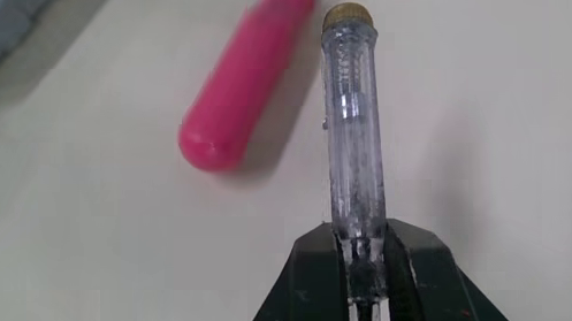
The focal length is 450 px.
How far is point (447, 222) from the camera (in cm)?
15.4
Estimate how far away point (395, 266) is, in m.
0.08
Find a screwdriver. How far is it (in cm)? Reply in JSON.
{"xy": [220, 122], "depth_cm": 14.8}
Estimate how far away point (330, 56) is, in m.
0.10
